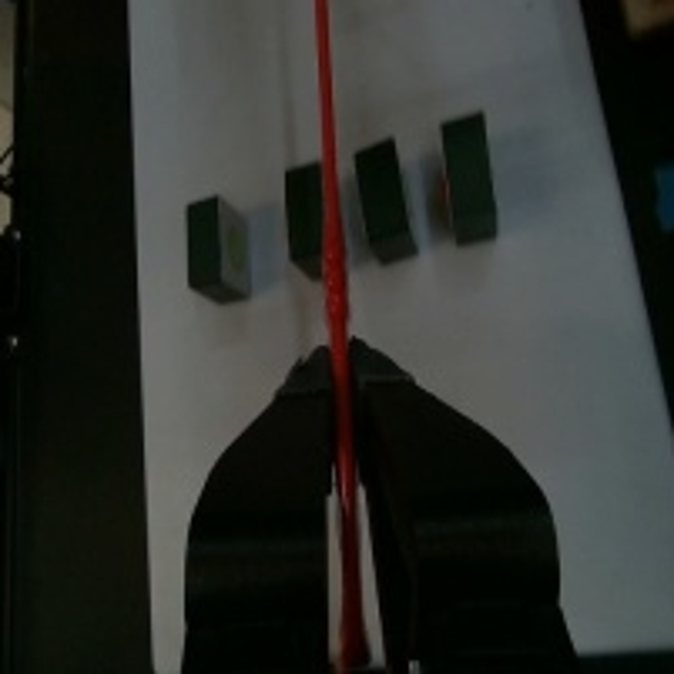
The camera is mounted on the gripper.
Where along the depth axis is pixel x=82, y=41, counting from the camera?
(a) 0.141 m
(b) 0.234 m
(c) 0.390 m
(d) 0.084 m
c
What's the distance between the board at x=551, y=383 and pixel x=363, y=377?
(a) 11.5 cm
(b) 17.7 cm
b
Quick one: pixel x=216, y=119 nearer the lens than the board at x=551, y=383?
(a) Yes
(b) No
b
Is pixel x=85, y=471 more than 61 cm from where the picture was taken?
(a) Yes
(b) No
b
